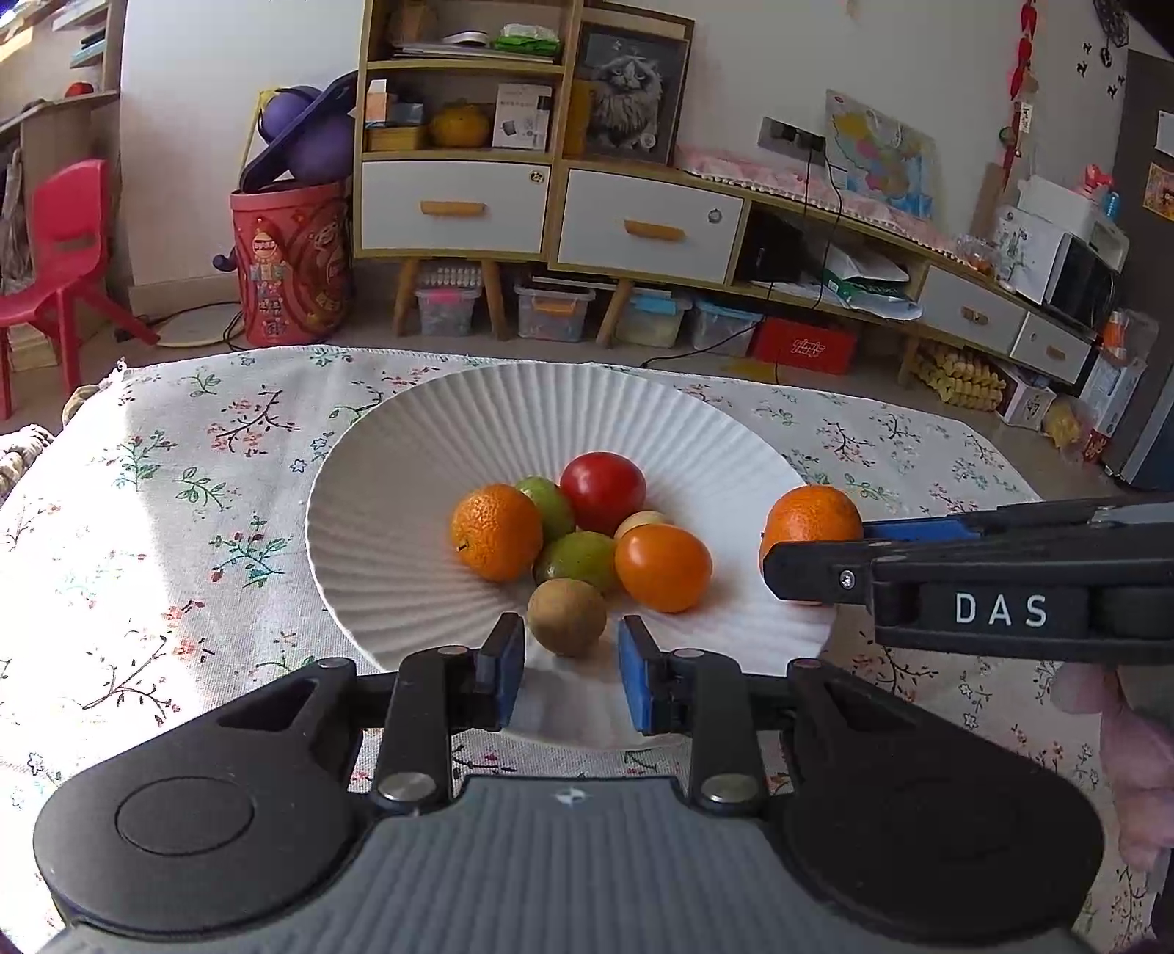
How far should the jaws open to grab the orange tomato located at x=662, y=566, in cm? 4.0 centimetres
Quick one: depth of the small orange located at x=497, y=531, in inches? 7.6 inches
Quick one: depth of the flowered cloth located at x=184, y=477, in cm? 23.2 centimetres
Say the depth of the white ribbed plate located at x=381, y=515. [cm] 20.3 centimetres
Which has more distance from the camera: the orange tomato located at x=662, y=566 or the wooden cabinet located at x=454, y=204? The wooden cabinet
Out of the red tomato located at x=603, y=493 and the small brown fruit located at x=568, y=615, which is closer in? The small brown fruit
